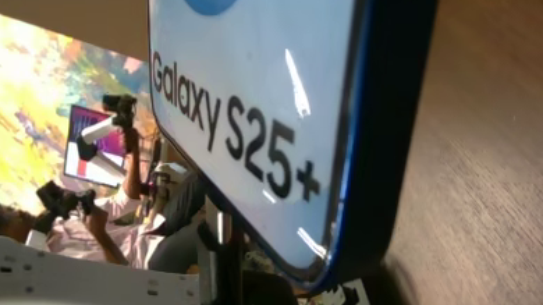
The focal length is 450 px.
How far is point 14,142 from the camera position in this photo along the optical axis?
2.44 metres

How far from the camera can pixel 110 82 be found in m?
2.41

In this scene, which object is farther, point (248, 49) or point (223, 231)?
point (223, 231)

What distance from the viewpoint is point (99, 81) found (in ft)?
7.85

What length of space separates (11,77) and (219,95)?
2.62 meters

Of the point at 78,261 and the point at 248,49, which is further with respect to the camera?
the point at 78,261

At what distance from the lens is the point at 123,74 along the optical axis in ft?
7.90

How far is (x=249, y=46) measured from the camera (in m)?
0.06

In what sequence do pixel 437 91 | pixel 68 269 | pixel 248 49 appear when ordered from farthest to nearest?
1. pixel 437 91
2. pixel 68 269
3. pixel 248 49

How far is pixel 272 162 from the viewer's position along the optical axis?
0.175 ft

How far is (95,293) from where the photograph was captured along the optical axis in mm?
300

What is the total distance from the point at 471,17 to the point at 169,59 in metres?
0.43

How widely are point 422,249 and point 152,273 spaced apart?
243mm

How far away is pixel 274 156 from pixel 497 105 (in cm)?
38.6

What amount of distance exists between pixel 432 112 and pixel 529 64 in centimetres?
10.2

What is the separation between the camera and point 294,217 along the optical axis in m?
0.05

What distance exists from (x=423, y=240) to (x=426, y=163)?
2.90 inches

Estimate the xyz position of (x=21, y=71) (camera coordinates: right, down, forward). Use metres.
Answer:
(-1.326, -0.431, 2.262)

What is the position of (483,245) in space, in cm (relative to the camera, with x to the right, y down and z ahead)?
(16.2, 7.2, 36.7)

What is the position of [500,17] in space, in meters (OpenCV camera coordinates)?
(0.193, -0.115, 0.413)

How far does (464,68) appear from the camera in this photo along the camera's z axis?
43.7 centimetres

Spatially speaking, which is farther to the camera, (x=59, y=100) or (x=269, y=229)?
(x=59, y=100)

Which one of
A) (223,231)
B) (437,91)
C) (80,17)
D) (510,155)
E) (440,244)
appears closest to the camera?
(223,231)
